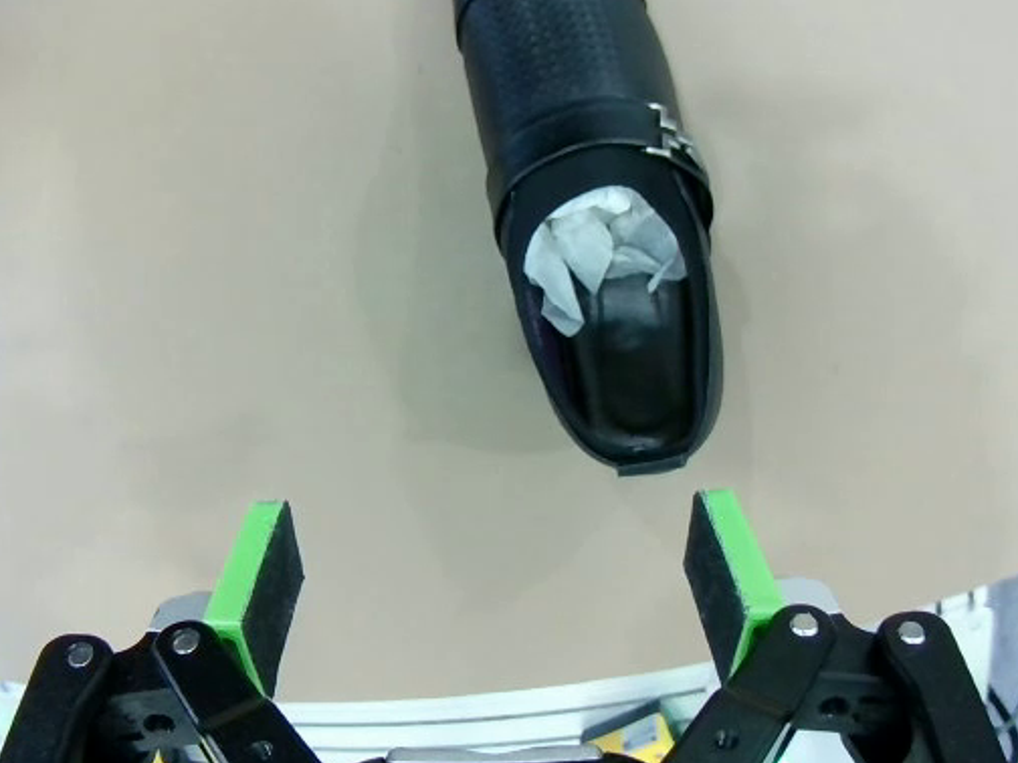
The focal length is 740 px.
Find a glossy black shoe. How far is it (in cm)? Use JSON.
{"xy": [566, 65], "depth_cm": 26.5}
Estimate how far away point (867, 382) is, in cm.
32.6
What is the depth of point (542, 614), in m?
0.373
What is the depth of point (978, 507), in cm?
32.3
